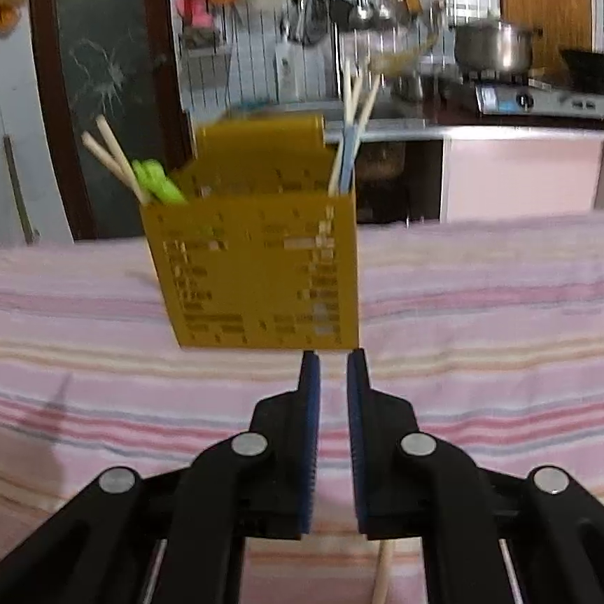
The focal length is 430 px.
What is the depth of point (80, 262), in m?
0.462
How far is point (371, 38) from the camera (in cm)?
136.6
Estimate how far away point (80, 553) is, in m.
0.046
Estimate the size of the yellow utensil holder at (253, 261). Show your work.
Physical size ≈ 18.2 cm
Opposite edges: (246, 119), (252, 348)
Size in pixels = √((252 - 246)² + (348 - 119)²) = 229 px
